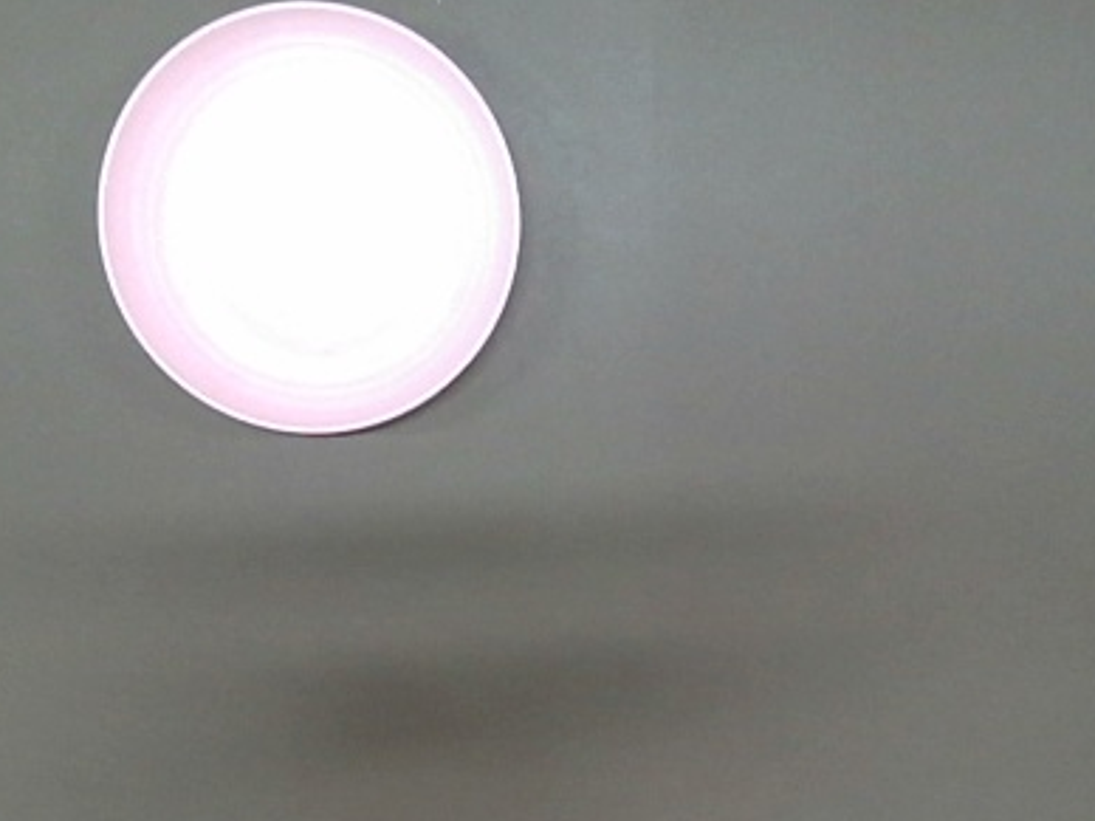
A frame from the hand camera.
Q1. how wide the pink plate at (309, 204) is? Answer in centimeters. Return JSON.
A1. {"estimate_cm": 20}

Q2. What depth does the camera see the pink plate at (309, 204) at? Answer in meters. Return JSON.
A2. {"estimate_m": 0.53}

